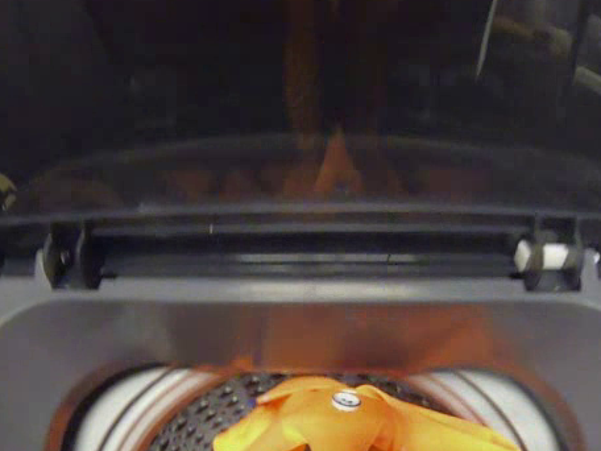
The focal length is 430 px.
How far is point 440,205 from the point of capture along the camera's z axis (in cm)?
19.5

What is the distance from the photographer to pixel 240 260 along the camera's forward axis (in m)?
0.214

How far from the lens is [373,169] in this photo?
7.36 inches

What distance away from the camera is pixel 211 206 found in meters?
0.207

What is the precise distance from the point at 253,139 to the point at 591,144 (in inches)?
6.14

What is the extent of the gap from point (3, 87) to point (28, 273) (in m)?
0.130

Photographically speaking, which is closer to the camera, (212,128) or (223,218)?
(212,128)

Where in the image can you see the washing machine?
(8, 423)

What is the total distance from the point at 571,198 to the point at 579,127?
0.150ft

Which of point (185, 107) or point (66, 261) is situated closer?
point (185, 107)

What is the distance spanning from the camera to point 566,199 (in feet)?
0.604

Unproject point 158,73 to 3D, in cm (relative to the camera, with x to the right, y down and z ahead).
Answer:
(-6.0, -7.4, 16.0)

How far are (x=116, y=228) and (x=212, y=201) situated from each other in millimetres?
62

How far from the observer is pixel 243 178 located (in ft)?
0.641

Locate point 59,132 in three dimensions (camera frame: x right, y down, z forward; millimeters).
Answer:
(-118, -55, 179)

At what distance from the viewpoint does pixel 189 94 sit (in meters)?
0.167

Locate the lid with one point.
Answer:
[324,28]

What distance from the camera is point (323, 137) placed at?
0.586 feet

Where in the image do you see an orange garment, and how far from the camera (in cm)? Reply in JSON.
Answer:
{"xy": [377, 437], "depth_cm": 12.9}
